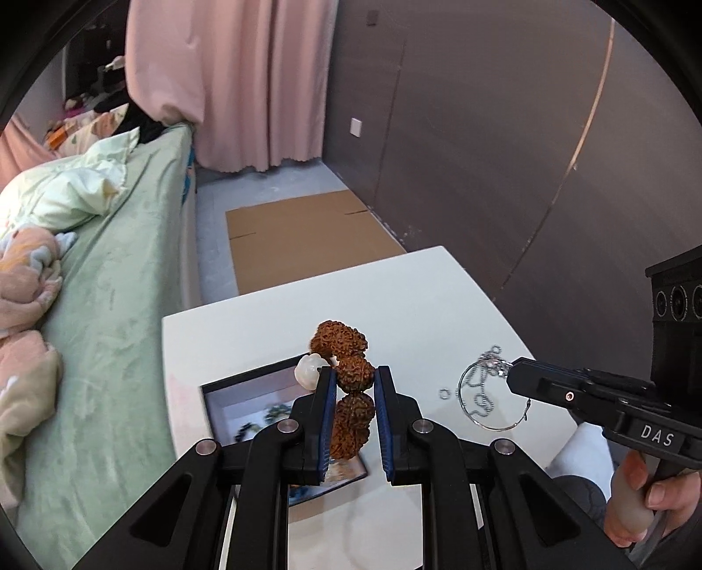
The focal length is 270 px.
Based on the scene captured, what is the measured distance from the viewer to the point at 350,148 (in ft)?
4.114

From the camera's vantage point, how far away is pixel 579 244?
0.449m

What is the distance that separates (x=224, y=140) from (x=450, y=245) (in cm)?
129.8

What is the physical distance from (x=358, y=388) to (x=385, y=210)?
3.780ft

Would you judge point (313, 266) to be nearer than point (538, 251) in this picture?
No

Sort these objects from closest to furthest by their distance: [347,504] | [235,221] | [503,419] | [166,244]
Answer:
[347,504]
[503,419]
[166,244]
[235,221]

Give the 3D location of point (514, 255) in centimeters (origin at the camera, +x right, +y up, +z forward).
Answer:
(44.5, 13.7, 64.1)

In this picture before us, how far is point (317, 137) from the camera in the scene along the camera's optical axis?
1.420 metres

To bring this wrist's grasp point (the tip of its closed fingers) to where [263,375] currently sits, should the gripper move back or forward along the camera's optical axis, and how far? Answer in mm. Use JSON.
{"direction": "forward", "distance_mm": 88}

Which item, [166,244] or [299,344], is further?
[166,244]

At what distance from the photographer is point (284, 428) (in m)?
0.079

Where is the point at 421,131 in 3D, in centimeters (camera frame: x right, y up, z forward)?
(24.2, 61.3, 78.8)

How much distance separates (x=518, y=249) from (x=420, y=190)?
1.468 feet

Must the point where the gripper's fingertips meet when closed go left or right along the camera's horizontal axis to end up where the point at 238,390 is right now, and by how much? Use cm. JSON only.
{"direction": "left", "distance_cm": 10.3}

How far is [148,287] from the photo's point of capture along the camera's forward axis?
0.326m

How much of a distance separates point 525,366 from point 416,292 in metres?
0.246

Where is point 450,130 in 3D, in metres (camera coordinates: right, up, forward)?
(0.306, 0.550, 0.681)

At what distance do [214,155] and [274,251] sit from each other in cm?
82.5

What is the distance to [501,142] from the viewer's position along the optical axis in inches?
21.47

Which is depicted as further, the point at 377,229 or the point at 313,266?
the point at 377,229

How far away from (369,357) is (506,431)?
186mm

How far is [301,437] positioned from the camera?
0.255 feet

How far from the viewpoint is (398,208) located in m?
1.075

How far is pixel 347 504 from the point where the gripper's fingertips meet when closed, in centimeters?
15.8

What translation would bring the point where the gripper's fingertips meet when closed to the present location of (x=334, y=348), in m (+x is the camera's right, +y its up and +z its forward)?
(-0.009, 0.012, 0.007)

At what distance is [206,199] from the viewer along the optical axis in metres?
1.252

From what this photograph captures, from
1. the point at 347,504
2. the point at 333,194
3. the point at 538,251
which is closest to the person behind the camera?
the point at 347,504
